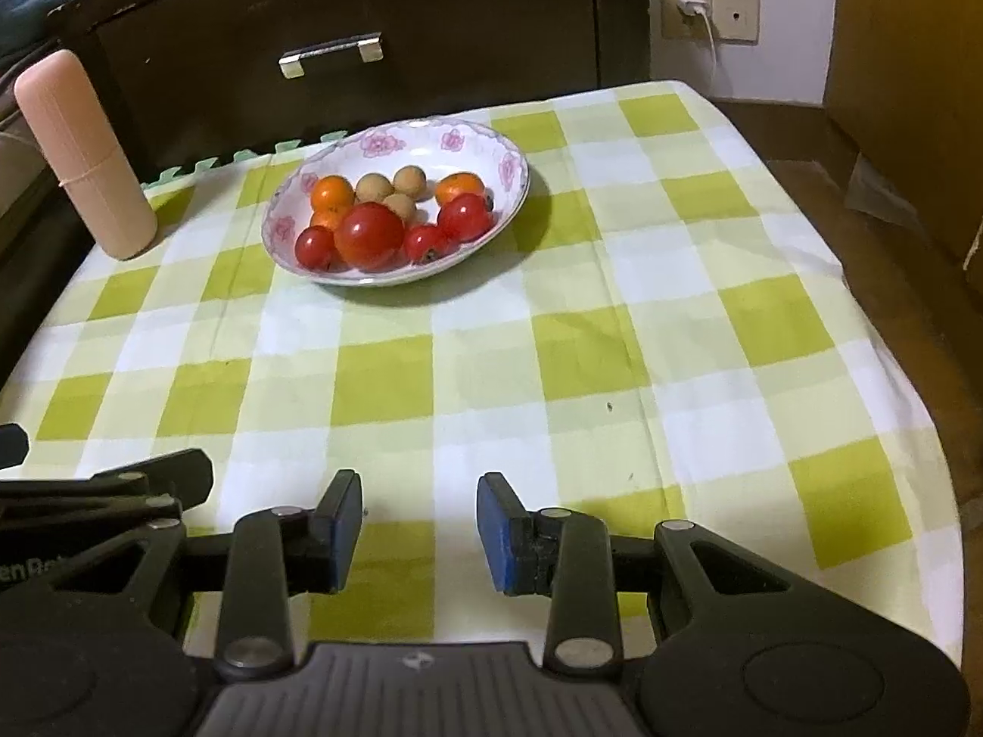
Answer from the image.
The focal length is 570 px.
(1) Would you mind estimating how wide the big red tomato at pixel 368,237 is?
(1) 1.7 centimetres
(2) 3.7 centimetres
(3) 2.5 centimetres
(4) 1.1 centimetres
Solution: 2
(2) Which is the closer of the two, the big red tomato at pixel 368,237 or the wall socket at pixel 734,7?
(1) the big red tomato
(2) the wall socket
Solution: 1
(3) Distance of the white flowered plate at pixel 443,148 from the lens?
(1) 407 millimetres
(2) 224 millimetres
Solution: 1
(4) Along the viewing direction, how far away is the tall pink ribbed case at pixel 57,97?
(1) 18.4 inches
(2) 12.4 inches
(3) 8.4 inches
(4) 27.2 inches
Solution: 2
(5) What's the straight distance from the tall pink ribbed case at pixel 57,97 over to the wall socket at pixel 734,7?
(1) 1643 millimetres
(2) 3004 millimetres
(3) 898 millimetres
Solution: 3
